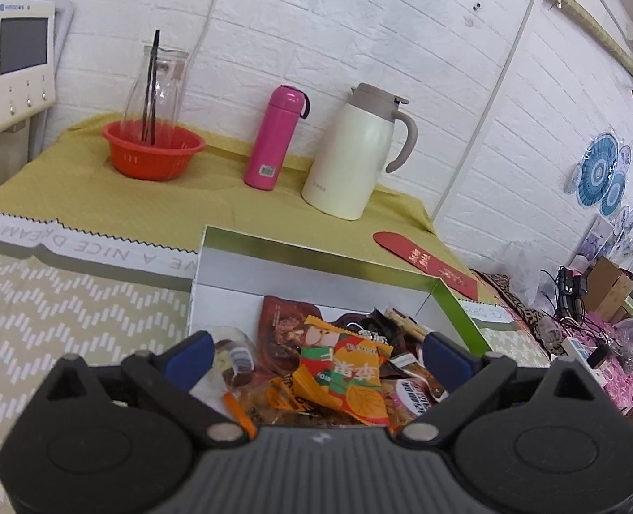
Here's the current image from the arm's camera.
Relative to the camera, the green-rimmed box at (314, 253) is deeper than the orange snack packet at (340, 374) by 114 mm.
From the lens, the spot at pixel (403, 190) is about 789 mm away.
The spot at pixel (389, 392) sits 227 mm from the camera.
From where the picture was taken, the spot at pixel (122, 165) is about 450 mm away.
